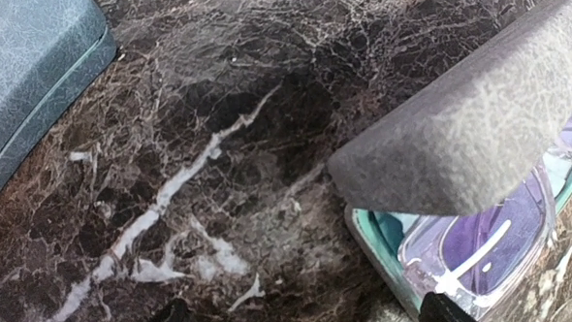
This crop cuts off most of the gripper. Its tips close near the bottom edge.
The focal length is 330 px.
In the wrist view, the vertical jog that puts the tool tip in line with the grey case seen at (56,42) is 81 mm up.
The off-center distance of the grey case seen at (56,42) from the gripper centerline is 89 mm left.
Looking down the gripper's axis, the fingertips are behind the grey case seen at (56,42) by 34 mm.
